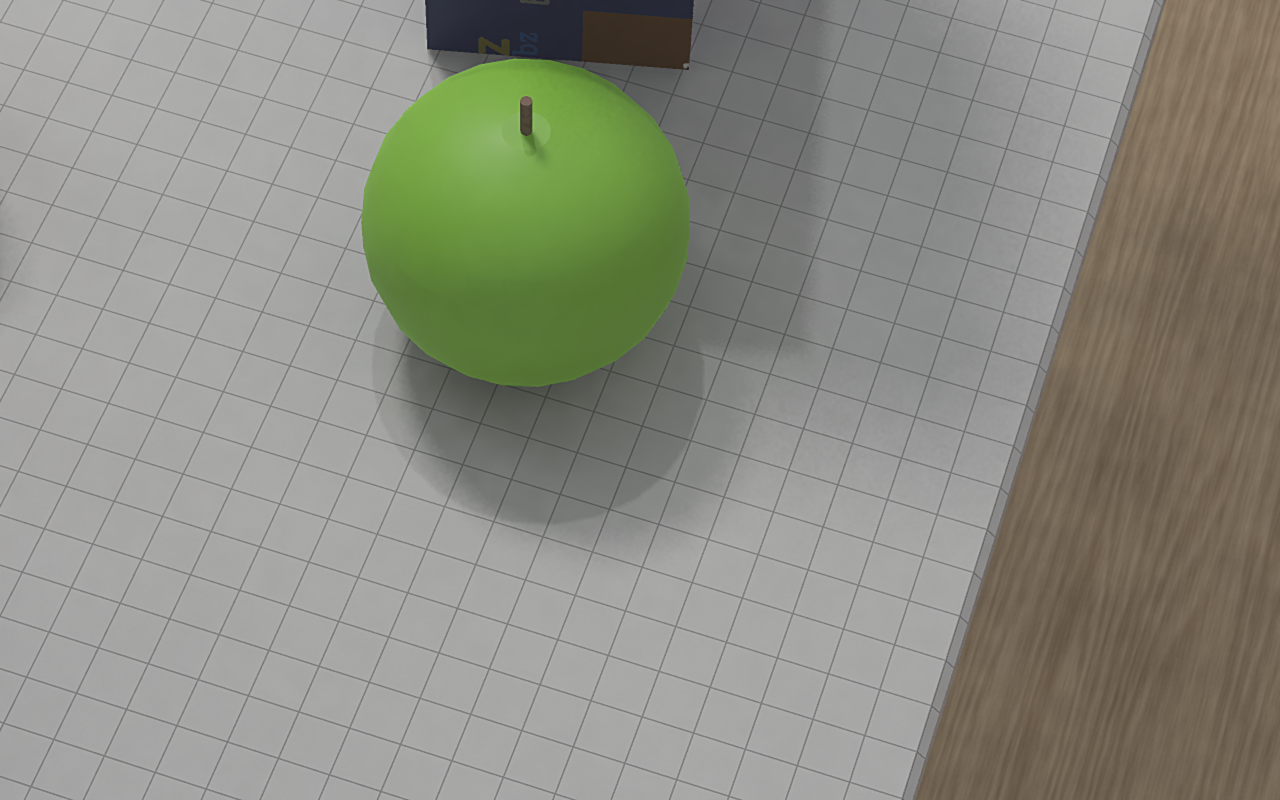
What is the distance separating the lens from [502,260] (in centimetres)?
63.3

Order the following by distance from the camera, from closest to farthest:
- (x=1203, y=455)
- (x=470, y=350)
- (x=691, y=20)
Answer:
1. (x=470, y=350)
2. (x=691, y=20)
3. (x=1203, y=455)

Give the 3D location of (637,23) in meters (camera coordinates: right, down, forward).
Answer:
(-0.001, -0.088, 0.718)

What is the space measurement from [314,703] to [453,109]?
0.419 ft

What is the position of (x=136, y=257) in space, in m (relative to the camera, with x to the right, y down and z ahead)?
(-0.114, -0.032, 0.699)

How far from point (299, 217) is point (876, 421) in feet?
0.462

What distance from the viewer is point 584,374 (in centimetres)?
66.1

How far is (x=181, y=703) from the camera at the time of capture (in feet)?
2.096

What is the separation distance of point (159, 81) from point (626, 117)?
135mm

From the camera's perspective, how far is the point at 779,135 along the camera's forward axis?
0.723 m

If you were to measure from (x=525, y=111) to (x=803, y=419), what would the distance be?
0.329 feet

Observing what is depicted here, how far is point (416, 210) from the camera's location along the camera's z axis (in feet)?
2.098

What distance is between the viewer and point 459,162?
63.7cm

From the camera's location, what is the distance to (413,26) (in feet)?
2.418

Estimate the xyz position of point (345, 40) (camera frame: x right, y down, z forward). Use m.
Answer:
(-0.070, -0.086, 0.734)

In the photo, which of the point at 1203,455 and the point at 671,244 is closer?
the point at 671,244

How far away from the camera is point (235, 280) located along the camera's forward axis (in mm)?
696

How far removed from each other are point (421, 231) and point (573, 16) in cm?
10.1

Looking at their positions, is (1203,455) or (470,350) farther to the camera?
(1203,455)

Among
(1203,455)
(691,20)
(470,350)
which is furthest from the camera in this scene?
(1203,455)

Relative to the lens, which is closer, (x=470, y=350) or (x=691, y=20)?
(x=470, y=350)

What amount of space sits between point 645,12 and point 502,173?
96 millimetres

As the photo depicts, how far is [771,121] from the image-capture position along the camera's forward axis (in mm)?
725
